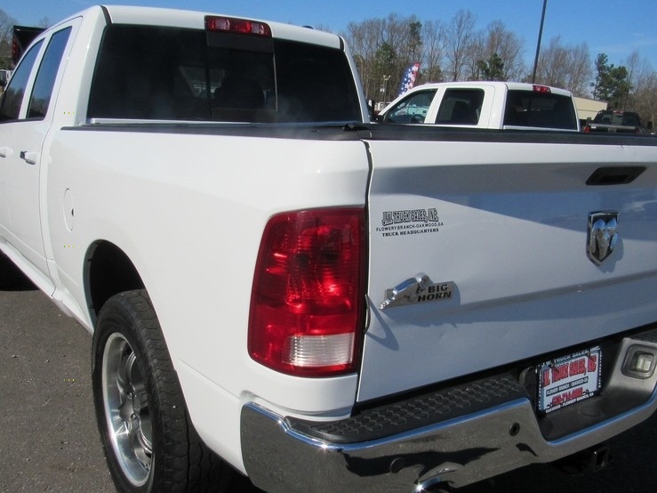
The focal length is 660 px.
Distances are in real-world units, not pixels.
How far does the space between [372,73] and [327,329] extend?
3516cm

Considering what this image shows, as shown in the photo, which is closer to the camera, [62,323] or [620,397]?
[620,397]

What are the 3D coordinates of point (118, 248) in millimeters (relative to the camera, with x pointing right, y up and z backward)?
(-850, -10, -2699)

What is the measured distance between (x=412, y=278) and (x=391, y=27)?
39897 mm

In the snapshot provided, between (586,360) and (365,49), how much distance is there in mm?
38828

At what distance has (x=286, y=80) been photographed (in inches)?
165

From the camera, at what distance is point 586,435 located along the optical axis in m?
2.25

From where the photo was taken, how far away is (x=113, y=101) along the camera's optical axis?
3.58 metres

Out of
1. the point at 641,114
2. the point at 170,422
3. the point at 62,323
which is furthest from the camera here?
the point at 641,114

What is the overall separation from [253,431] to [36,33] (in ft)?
56.3

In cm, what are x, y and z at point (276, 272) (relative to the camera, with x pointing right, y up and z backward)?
(-14, -7, -178)

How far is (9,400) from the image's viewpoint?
3.68 meters

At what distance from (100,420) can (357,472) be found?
63.4 inches

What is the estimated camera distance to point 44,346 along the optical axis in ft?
14.7

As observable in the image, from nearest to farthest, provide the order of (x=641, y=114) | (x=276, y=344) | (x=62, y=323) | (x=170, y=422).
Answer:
(x=276, y=344), (x=170, y=422), (x=62, y=323), (x=641, y=114)

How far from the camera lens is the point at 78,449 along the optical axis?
3.19 metres

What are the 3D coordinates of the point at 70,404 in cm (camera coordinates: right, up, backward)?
(-143, -87, -365)

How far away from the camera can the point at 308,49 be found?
170 inches

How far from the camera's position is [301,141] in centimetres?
174

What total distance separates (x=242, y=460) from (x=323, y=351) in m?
0.46

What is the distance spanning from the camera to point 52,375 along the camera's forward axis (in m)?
4.02

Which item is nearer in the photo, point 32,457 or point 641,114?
point 32,457

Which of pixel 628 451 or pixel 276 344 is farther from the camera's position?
pixel 628 451
